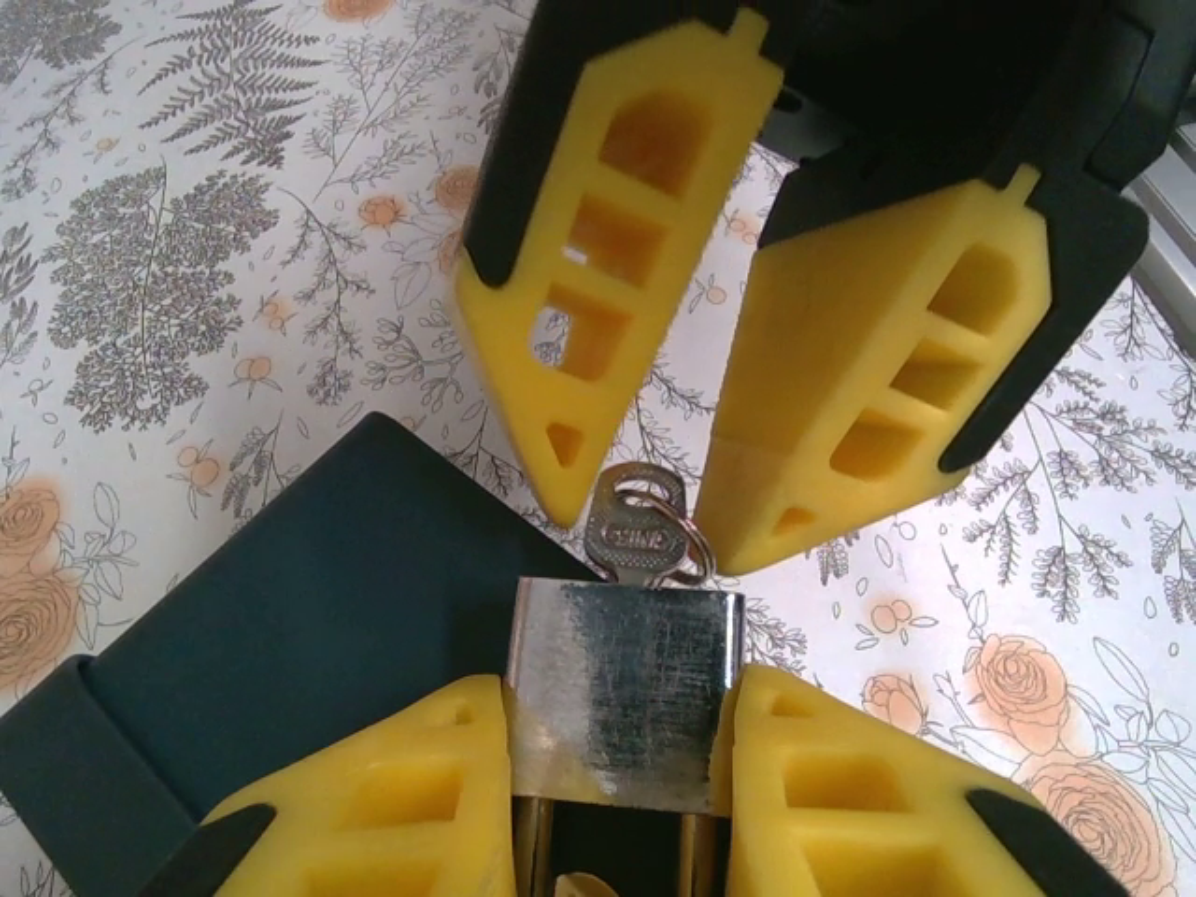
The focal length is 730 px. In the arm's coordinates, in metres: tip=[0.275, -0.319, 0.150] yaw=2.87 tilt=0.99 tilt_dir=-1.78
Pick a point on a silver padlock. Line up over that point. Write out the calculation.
Silver padlock: at (625, 664)
Spot straight below the gripper: (618, 716)
Gap right in the picture ≈ 0.001 m
Gap up in the picture ≈ 0.003 m
Picture right, in the arm's axes = (cos(yaw), sin(yaw)) = (cos(2.87), sin(2.87)) = (-0.963, 0.268)
Picture up, in the arm's axes = (-sin(yaw), cos(yaw)) = (-0.268, -0.963)
Move = gap right × picture right + gap up × picture up = 0.001 × (-0.963, 0.268) + 0.003 × (-0.268, -0.963) = (-0.002, -0.003) m
Goal = tip + move = (0.275, -0.319) + (-0.002, -0.003) = (0.273, -0.322) m
Distance to move = √((-0.002)² + (-0.003)²) = 0.004 m
Already lined up (within 0.02 m)? 0.004 < 0.02, so yes
